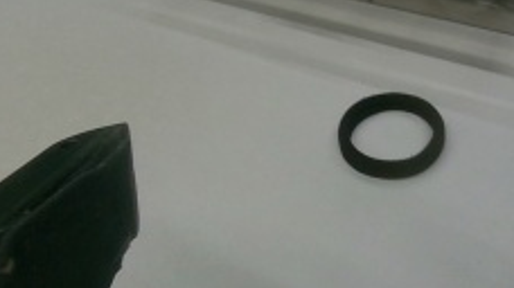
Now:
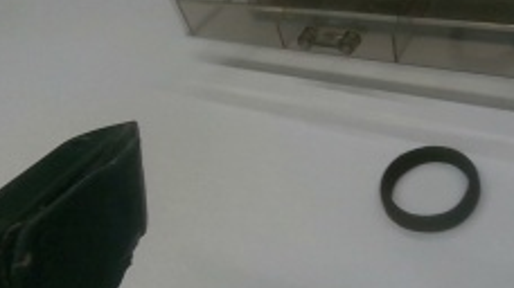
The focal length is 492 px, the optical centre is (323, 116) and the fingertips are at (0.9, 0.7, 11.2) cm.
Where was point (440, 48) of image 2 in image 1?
out of view
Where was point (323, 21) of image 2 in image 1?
out of view
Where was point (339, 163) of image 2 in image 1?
[297, 101]
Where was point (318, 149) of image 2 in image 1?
[276, 85]
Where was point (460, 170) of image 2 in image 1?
[424, 120]
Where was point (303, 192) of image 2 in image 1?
[254, 126]
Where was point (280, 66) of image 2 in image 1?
[244, 0]
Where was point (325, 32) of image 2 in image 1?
out of view
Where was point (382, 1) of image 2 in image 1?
out of view
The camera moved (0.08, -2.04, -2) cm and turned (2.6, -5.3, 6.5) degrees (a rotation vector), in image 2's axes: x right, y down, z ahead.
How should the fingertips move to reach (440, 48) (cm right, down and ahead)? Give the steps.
Match in image 1: out of view, so can't triangulate
Depth by eye: about 24.5 cm
Right of the camera = (x - centre x) * depth / focal length = (440 - 323) * 24.5 / 492 = 5.8 cm
Down from the camera = (y - centre y) * depth / focal length = (48 - 116) * 24.5 / 492 = -3.4 cm
Offset = (right, down, depth) - fingertips = (5.8, -3.4, 24.5) - (0.9, 0.7, 11.2) = (4.9, -4.1, 13.3) cm
Between the fingers? no
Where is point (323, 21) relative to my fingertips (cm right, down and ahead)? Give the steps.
Match in image 1: out of view, so can't triangulate
Depth by eye: about 26.5 cm
Right of the camera = (x - centre x) * depth / focal length = (323 - 323) * 26.5 / 492 = 0.0 cm
Down from the camera = (y - centre y) * depth / focal length = (21 - 116) * 26.5 / 492 = -5.1 cm
Offset = (right, down, depth) - fingertips = (0.0, -5.1, 26.5) - (0.9, 0.7, 11.2) = (-0.9, -5.8, 15.3) cm
Between the fingers? no
